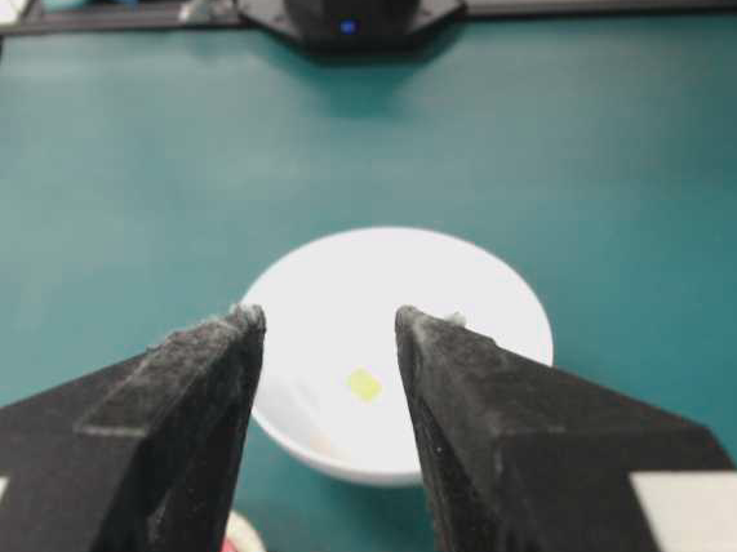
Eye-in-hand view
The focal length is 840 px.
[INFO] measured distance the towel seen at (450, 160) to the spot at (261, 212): towel not visible
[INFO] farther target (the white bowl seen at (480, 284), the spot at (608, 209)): the spot at (608, 209)
